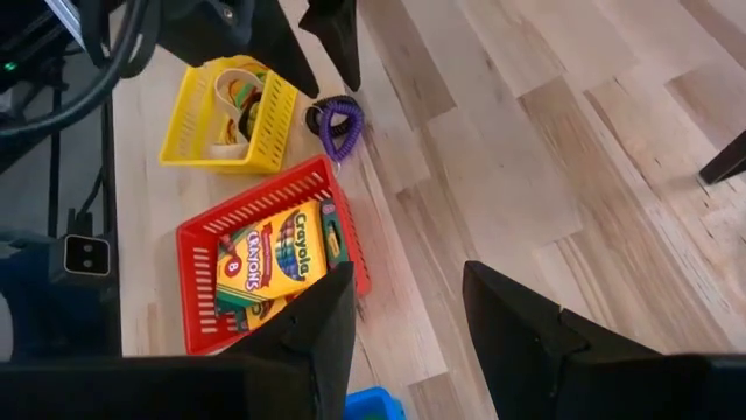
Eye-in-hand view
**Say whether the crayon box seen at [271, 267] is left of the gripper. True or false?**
True.

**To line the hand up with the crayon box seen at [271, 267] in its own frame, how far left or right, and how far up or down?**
It's 3.8 in left and 3.5 in down.

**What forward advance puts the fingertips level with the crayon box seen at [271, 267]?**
6.5 in ahead.

